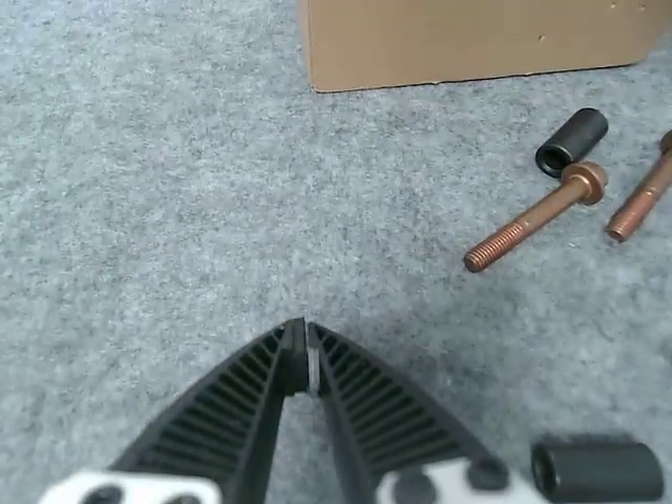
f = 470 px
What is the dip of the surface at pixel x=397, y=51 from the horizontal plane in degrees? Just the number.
89
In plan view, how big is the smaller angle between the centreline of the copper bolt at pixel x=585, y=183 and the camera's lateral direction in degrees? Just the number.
31
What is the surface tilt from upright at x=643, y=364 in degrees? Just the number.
90
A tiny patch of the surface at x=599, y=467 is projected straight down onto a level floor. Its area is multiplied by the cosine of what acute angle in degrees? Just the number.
1
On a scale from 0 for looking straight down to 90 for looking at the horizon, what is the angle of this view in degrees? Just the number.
31
